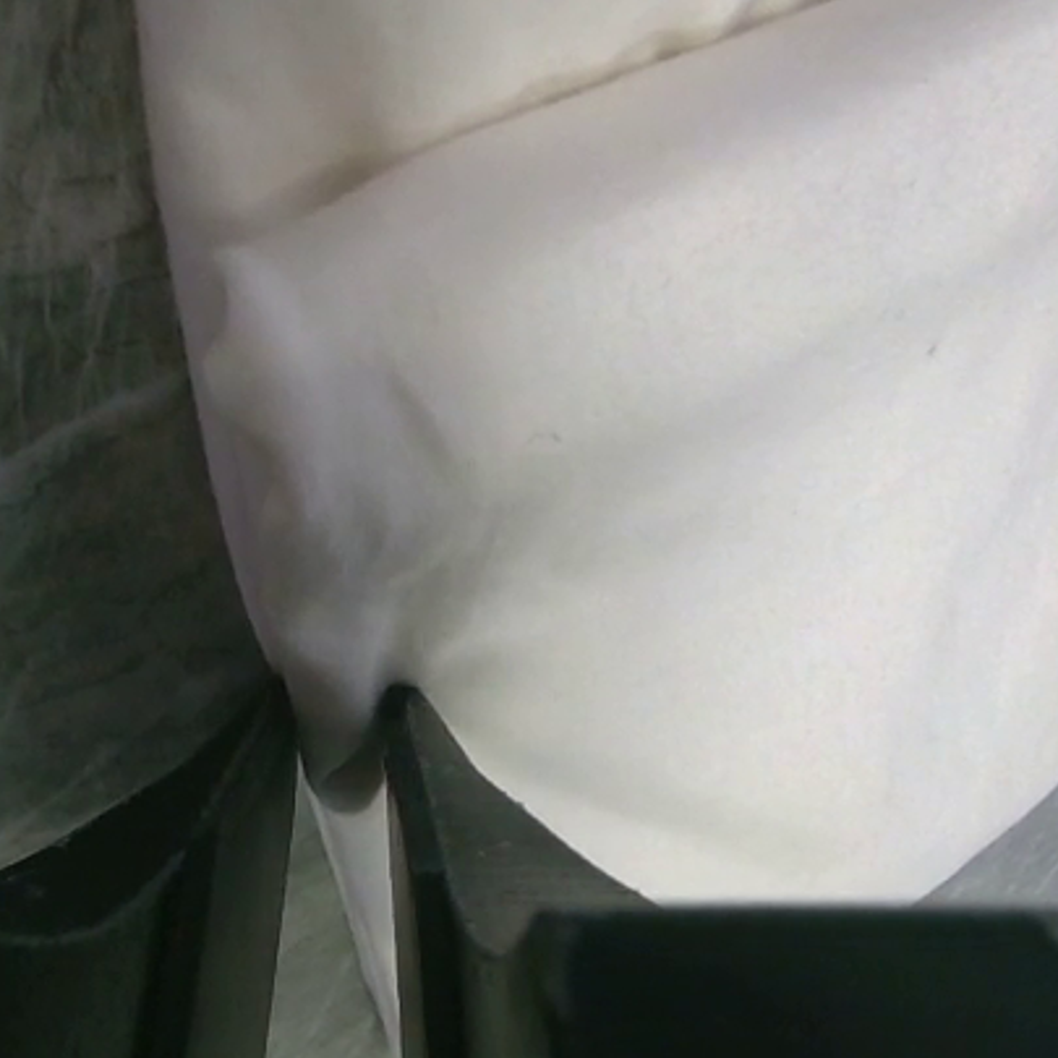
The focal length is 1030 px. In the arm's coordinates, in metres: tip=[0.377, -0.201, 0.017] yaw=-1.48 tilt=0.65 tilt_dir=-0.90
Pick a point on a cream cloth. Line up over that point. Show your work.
Cream cloth: pixel (589, 474)
Spot straight below the gripper: (337, 705)
Gap right in the image ≈ 0.029 m
Gap up in the image ≈ 0.036 m
Image right, in the arm's axes = (cos(yaw), sin(yaw)) = (cos(-1.48), sin(-1.48)) = (0.091, -0.996)
Image up, in the arm's axes = (-sin(yaw), cos(yaw)) = (0.996, 0.091)
Move = gap right * image right + gap up * image up = 0.029 * (0.091, -0.996) + 0.036 * (0.996, 0.091) = (0.038, -0.026) m
Target = tip + move = (0.377, -0.201) + (0.038, -0.026) = (0.415, -0.227) m
Length of the move = sqrt(0.038^2 + (-0.026)^2) = 0.046 m
Lined up before moving (within 0.02 m)? 0.046 >= 0.02, so no
